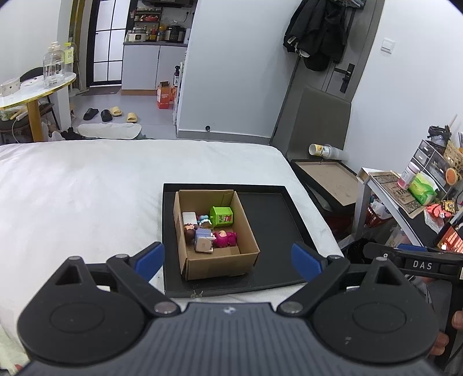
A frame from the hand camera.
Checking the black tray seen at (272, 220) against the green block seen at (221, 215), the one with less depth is the green block.
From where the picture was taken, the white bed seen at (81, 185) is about 23 inches away.
